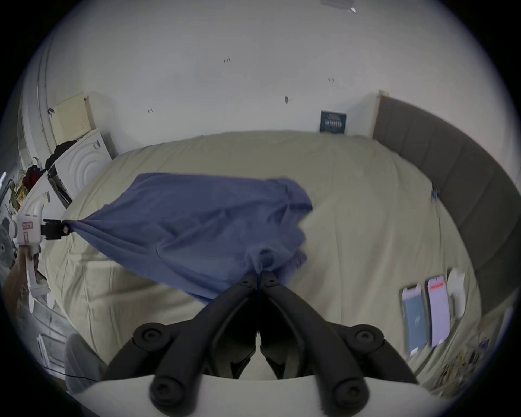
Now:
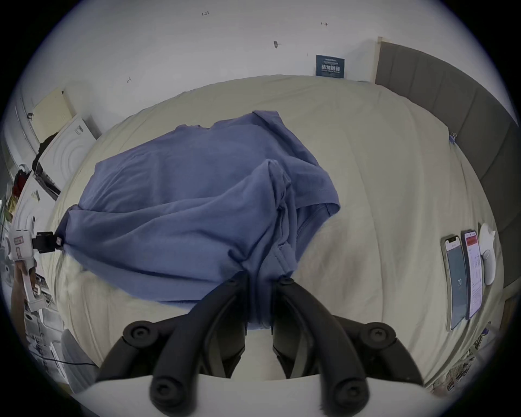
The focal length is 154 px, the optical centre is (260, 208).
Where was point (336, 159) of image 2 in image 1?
[322, 234]
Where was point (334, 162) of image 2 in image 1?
[320, 237]
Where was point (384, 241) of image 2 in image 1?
[346, 292]
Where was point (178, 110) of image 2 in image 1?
[199, 160]
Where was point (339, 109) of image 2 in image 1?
[332, 181]
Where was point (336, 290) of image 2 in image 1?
hidden
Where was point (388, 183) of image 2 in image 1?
[358, 251]
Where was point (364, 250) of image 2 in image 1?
[331, 298]
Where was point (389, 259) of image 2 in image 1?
[348, 303]
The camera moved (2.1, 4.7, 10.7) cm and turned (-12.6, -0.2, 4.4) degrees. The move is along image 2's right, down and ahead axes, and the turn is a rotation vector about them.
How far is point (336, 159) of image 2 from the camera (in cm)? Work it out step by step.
Same point in image 1: (322, 234)
Lens distortion: too large to triangulate
Depth by eye ≈ 19.7 cm
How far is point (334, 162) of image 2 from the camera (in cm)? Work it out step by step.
Same point in image 1: (320, 237)
Lens distortion: too large to triangulate
Depth by eye ≈ 19.4 cm
